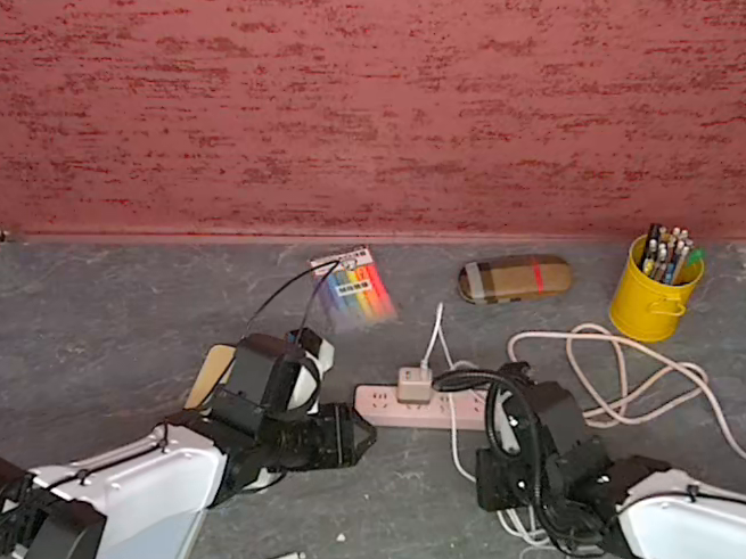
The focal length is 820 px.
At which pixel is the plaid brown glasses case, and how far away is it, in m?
(480, 281), 1.148 m
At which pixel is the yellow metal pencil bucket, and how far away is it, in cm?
(645, 307), 107.0 cm
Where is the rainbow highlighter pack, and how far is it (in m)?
(357, 297), 1.155 m
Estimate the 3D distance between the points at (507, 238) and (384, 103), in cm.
31.6
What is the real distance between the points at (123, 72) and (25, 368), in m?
0.407
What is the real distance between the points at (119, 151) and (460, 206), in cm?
49.4
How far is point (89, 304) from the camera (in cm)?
115.6
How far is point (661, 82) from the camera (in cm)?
105.1
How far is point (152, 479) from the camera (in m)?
0.587
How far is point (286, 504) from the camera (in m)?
0.963
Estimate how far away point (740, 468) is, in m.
1.005
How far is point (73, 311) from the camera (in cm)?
114.9
